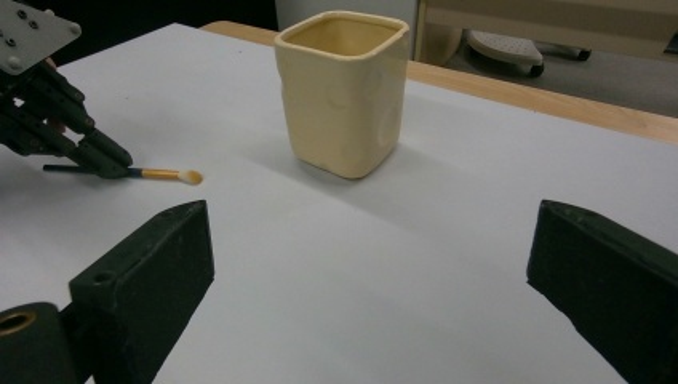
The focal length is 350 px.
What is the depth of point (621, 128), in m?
0.358
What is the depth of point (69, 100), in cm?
28.4
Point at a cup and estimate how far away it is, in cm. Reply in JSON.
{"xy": [342, 92], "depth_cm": 23.2}
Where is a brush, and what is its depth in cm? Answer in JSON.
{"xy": [163, 173], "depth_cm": 30.9}
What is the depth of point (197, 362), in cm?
19.3
